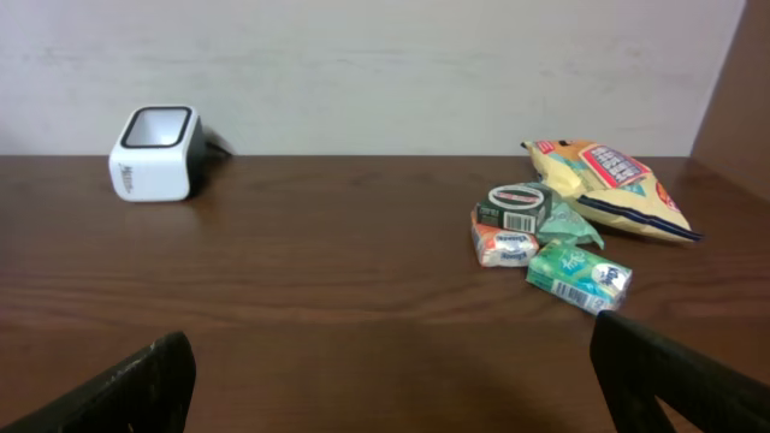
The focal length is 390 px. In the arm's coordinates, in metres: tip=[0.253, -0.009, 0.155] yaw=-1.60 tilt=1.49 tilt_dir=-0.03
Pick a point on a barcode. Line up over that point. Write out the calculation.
Barcode: at (520, 223)
Going straight down, the gripper lands: below the picture
Offset right in the picture ≈ 0.139 m
Offset up in the picture ≈ 0.269 m
Picture right, in the arm's axes = (cos(yaw), sin(yaw)) = (cos(-1.60), sin(-1.60)) = (-0.029, -1.000)
Picture up, in the arm's axes = (-sin(yaw), cos(yaw)) = (1.000, -0.029)
Move = offset right × picture right + offset up × picture up = 0.139 × (-0.029, -1.000) + 0.269 × (1.000, -0.029) = (0.265, -0.147) m
Target = tip + move = (0.253, -0.009) + (0.265, -0.147) = (0.518, -0.156) m
Length of the move = √(0.265² + (-0.147)²) = 0.303 m
Lined up before moving (within 0.02 m)? 0.303 ≥ 0.02, so no
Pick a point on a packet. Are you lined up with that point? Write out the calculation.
Packet: at (570, 272)
Going straight down, the gripper lands: below the picture
Offset right in the picture ≈ 0.166 m
Offset up in the picture ≈ 0.205 m
Picture right, in the arm's axes = (cos(yaw), sin(yaw)) = (cos(-1.60), sin(-1.60)) = (-0.029, -1.000)
Picture up, in the arm's axes = (-sin(yaw), cos(yaw)) = (1.000, -0.029)
Move = offset right × picture right + offset up × picture up = 0.166 × (-0.029, -1.000) + 0.205 × (1.000, -0.029) = (0.200, -0.172) m
Target = tip + move = (0.253, -0.009) + (0.200, -0.172) = (0.453, -0.181) m
Length of the move = √(0.200² + (-0.172)²) = 0.264 m
Lined up (within 0.02 m)? 0.264 ≥ 0.02, so no
